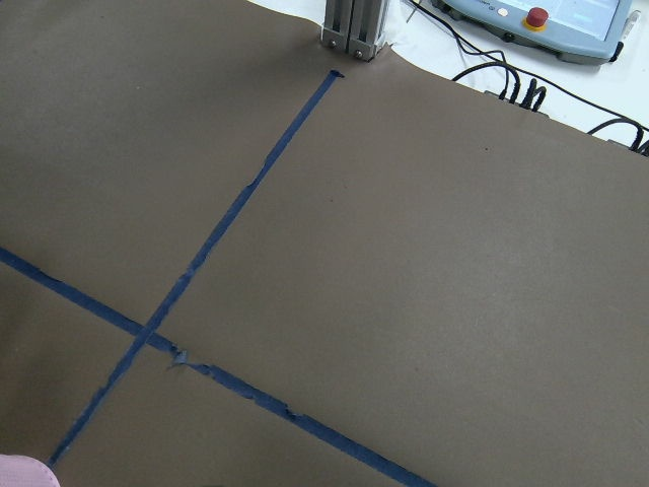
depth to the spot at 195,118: 0.48m
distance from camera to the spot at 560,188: 0.47m
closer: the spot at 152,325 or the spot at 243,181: the spot at 152,325
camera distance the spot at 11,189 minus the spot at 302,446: 0.09m
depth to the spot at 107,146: 0.46m
